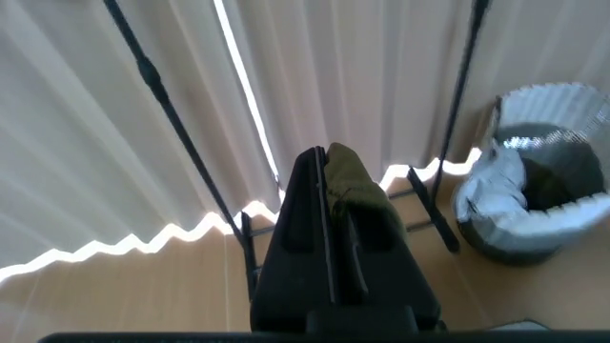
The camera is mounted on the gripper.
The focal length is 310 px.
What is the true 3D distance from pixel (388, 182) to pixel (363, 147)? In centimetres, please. 25.4 centimetres
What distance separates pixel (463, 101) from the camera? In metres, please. 1.121 metres
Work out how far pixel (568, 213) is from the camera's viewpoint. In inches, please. 29.1 inches
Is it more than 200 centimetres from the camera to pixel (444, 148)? no
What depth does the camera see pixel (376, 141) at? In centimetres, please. 117.0 centimetres
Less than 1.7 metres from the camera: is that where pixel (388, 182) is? yes
